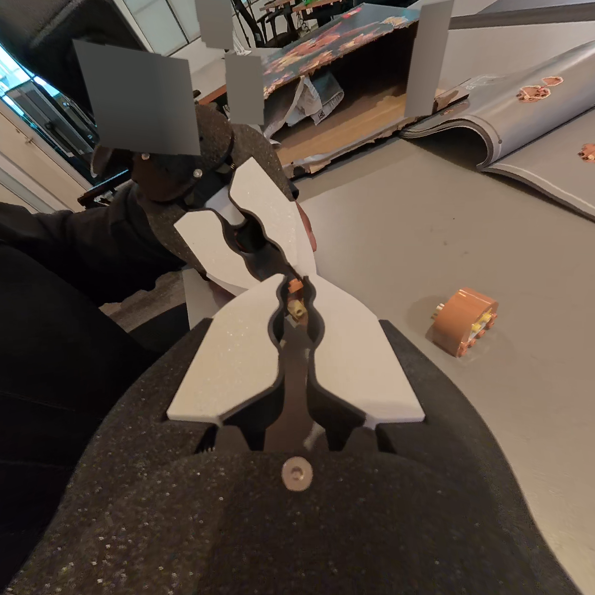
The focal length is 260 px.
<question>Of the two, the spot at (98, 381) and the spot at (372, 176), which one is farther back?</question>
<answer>The spot at (372, 176)</answer>
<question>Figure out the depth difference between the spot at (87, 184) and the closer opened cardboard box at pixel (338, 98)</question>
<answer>About 2991 mm</answer>
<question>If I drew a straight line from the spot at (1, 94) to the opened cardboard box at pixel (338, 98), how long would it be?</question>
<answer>About 4837 mm</answer>
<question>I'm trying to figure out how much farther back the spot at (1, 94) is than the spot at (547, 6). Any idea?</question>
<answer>About 2618 mm</answer>
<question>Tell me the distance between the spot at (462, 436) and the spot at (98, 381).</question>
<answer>About 246 mm</answer>
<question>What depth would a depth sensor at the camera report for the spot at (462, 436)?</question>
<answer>About 61 mm</answer>
